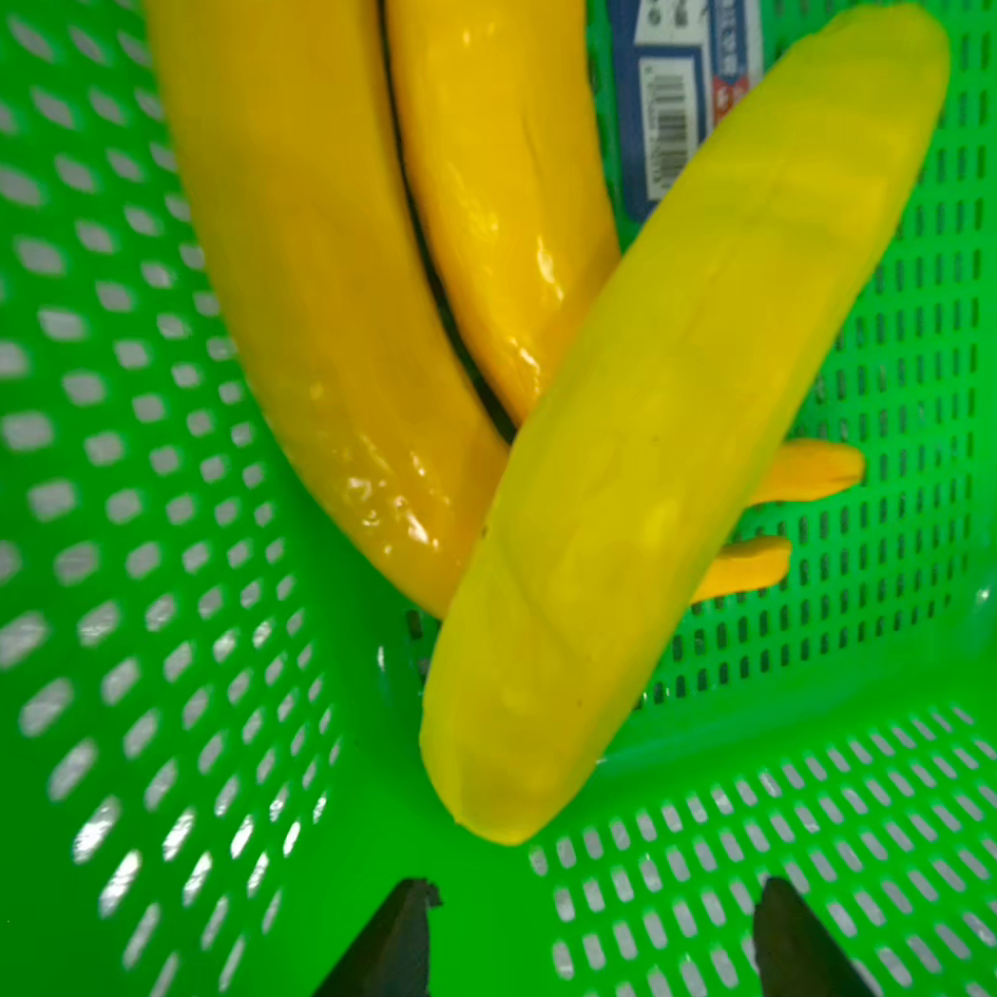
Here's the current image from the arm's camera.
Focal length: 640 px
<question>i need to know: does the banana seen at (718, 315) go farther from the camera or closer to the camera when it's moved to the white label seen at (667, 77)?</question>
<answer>farther</answer>
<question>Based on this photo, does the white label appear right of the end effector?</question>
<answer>yes</answer>
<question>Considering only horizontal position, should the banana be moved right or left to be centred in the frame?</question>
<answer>left</answer>
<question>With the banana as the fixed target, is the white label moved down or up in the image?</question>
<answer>down</answer>
